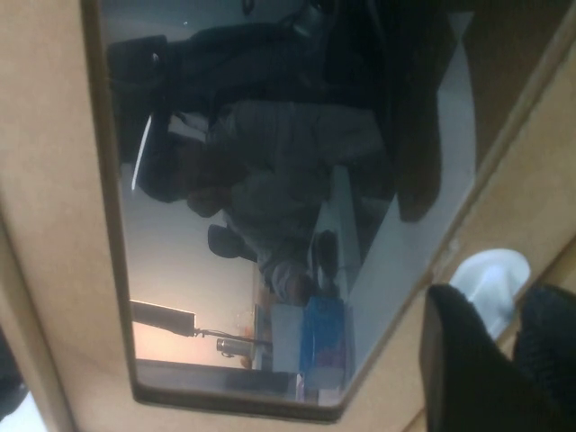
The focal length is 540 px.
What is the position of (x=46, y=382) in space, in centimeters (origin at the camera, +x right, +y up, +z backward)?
(-7.4, -5.1, -17.4)

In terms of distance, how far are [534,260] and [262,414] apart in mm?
117

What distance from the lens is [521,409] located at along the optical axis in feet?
0.22

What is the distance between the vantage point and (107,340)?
0.16m

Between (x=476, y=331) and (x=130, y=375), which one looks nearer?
(x=476, y=331)

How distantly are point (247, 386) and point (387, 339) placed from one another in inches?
2.22

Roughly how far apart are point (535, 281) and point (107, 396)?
5.55 inches

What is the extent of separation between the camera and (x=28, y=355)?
0.522 ft

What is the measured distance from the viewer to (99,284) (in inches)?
5.56

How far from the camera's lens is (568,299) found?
0.10m

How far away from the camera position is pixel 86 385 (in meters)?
0.18

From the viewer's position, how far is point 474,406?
0.07 meters

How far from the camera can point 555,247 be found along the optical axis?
12.0 cm

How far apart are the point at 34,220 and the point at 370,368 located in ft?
0.36

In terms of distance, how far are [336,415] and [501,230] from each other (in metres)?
0.11

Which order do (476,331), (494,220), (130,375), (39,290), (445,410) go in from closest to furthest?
(445,410), (476,331), (494,220), (39,290), (130,375)

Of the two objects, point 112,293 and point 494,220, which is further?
point 112,293

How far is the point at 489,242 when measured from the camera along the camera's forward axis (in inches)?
4.79

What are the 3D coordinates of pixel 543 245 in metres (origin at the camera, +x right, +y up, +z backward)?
(0.058, -0.005, -0.121)

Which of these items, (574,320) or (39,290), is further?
(39,290)

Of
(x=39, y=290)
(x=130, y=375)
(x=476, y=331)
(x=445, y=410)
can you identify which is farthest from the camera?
(x=130, y=375)

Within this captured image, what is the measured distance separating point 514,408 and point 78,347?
0.435 ft

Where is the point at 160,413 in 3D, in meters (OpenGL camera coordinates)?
(-0.043, -0.069, -0.198)
